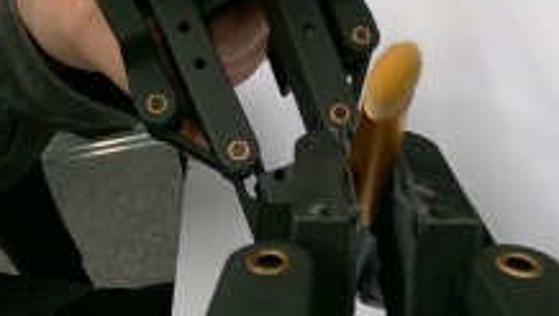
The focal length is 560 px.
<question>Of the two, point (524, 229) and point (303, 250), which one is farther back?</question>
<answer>Point (524, 229)</answer>
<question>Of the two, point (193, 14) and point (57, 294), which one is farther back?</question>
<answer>Point (57, 294)</answer>
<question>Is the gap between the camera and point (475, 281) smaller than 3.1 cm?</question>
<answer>No</answer>
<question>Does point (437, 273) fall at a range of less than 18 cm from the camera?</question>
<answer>Yes</answer>
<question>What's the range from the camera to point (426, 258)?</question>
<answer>7.5 cm</answer>
